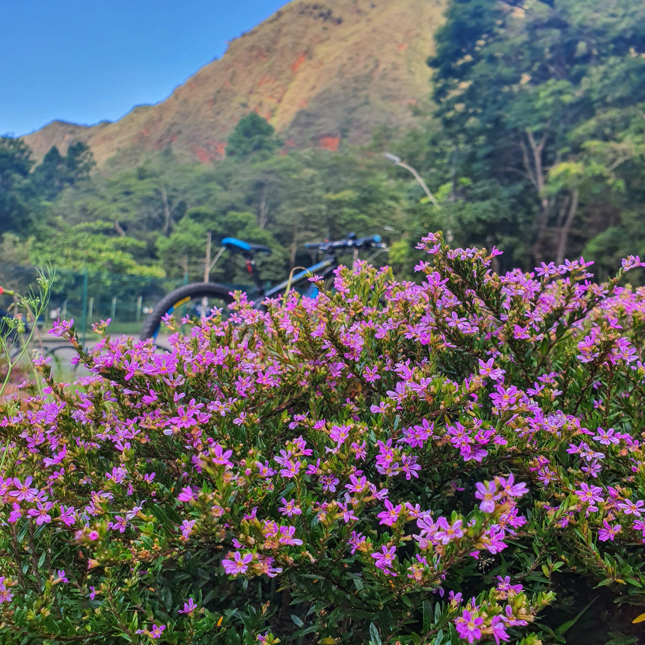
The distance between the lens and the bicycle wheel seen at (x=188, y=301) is 3.57 m.
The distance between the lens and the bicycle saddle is 3.94 m.
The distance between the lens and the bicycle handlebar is 3.62 m.
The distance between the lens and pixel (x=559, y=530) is 1.63 m.
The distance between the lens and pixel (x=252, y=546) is 1.51 m.
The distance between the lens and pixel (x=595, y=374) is 1.75 m.
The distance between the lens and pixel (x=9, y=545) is 1.63 m.
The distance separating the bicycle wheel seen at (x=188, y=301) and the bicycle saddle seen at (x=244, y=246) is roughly 0.57 m.
